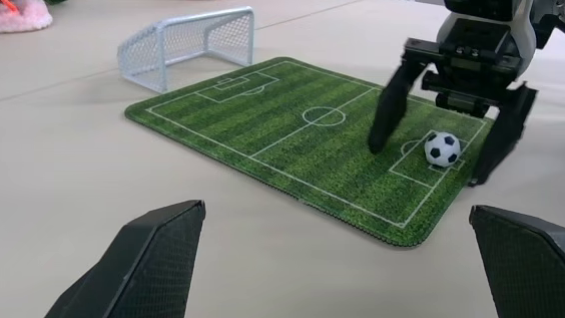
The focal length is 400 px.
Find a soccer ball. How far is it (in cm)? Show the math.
Location: (443, 149)
Endpoints: (425, 149), (460, 149)
Apparent span = 460 - 425 = 35 px
True span ≈ 2.2 cm
Distance = focal length · true span / apparent span = 400 · 2.2 / 35 = 25.1 cm
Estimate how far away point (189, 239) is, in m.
0.09
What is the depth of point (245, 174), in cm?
23.5
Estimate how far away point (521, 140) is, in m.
0.30
